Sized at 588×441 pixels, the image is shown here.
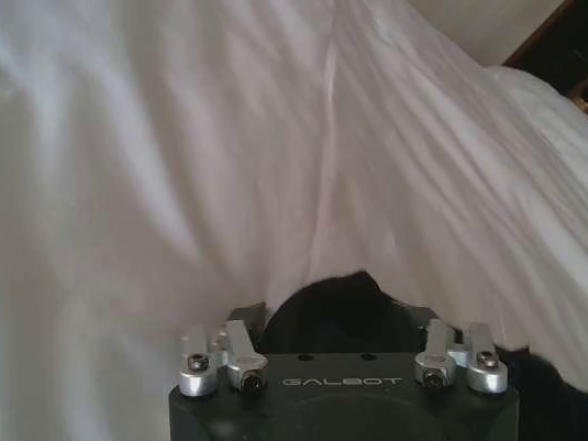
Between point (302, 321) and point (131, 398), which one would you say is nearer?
point (131, 398)

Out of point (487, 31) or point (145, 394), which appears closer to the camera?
point (145, 394)

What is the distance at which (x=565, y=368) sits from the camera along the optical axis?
0.346 meters

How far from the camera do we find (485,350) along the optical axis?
0.134 meters

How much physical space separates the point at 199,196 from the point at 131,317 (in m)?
0.083

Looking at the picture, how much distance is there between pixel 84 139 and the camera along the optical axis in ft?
0.694

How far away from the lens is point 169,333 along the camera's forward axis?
6.76 inches

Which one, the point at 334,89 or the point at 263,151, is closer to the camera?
the point at 263,151

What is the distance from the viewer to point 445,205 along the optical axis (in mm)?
409

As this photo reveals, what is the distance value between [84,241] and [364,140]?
27.3 centimetres

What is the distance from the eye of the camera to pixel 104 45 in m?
0.265

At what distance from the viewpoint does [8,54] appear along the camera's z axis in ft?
0.723

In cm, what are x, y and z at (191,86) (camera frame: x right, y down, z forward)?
(-6.9, -9.0, 29.2)

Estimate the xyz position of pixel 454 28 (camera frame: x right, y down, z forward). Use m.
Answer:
(1.148, -1.378, 3.047)

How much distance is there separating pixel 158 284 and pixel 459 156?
446mm

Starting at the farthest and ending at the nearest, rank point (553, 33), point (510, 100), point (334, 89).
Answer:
1. point (553, 33)
2. point (510, 100)
3. point (334, 89)

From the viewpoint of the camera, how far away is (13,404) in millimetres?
127

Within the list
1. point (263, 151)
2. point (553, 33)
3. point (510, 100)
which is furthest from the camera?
point (553, 33)

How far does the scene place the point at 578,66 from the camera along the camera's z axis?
288.5cm

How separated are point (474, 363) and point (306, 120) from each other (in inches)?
10.02

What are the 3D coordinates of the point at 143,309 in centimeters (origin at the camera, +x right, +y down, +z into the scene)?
(-5.9, 3.5, 17.2)

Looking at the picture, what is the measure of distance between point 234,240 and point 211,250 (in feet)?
0.052

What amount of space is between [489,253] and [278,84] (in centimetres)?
24.4
